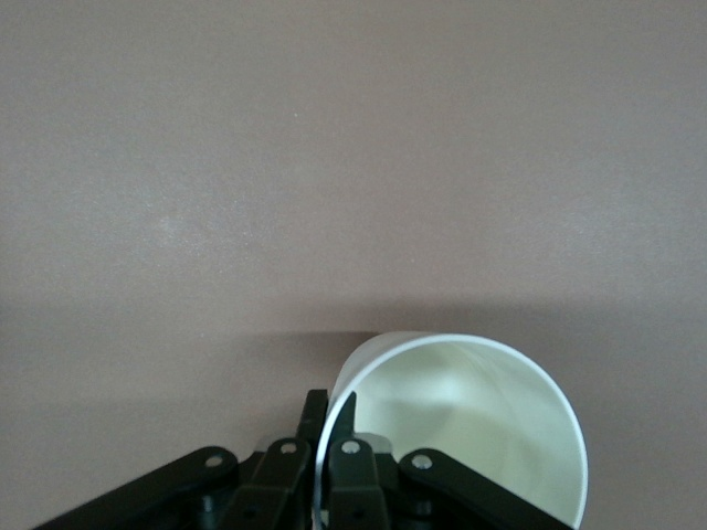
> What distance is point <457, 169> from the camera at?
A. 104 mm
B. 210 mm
B. 210 mm
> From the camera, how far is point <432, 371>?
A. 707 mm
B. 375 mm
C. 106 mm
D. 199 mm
D. 199 mm
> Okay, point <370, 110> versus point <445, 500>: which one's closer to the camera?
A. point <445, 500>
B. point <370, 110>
A. point <445, 500>
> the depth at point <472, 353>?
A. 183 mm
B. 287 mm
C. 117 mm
A. 183 mm
